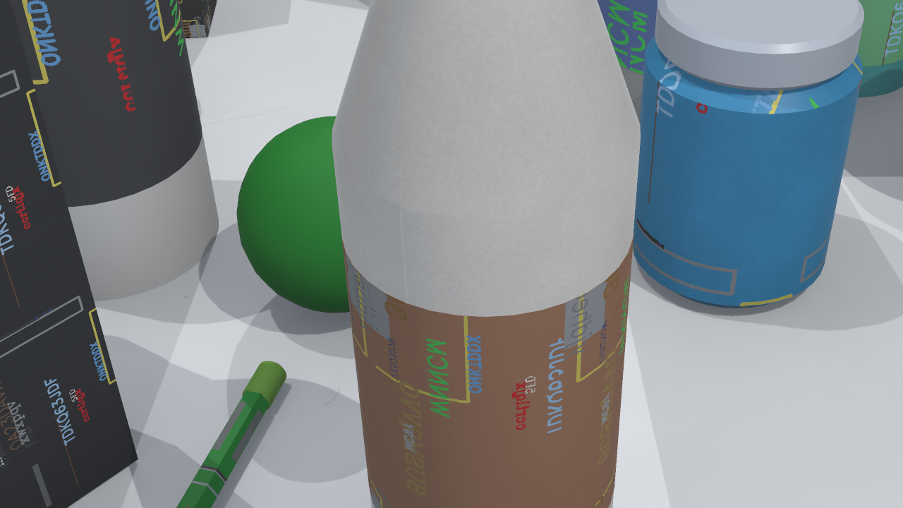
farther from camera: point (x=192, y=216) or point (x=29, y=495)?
point (x=192, y=216)
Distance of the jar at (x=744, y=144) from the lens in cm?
35.3 cm
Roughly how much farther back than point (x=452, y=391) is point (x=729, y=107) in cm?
11.3 cm
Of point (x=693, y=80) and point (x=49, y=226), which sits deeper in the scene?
point (x=693, y=80)
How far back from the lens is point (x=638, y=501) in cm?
33.4 cm
